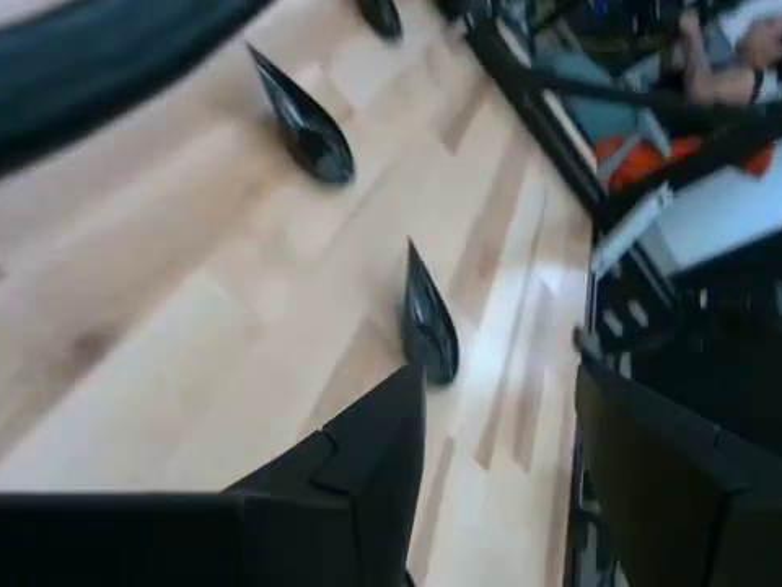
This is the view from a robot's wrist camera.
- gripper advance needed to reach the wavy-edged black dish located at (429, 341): 8.9in.
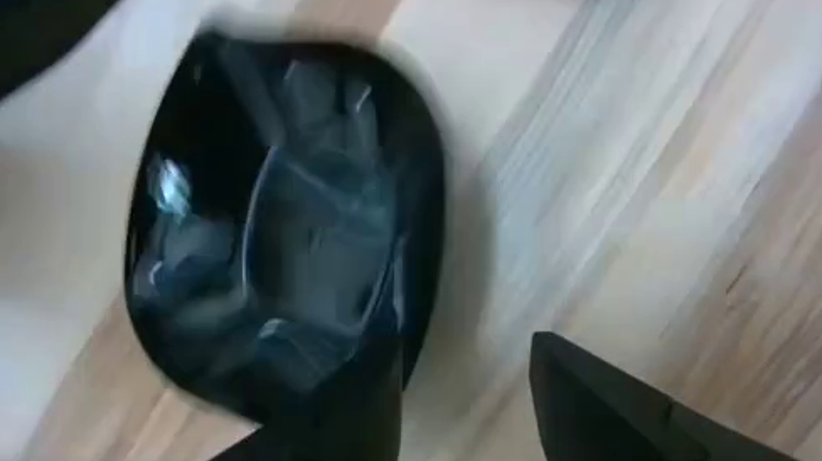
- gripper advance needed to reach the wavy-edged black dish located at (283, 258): 1.2in.
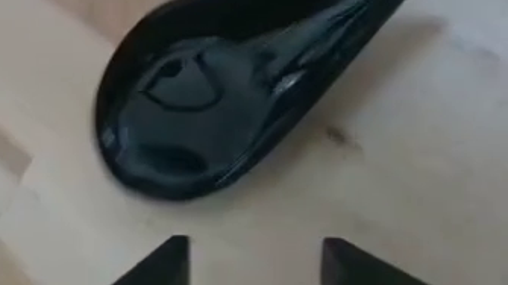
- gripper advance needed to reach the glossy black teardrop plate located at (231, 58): 0.7in.
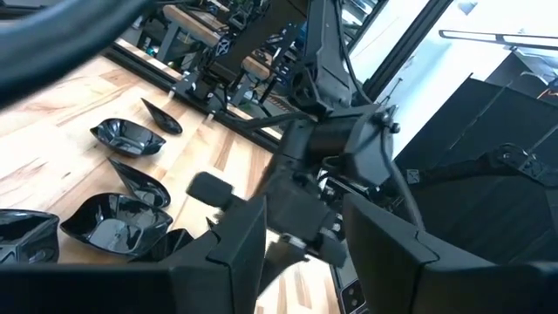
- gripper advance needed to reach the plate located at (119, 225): 6.4in.
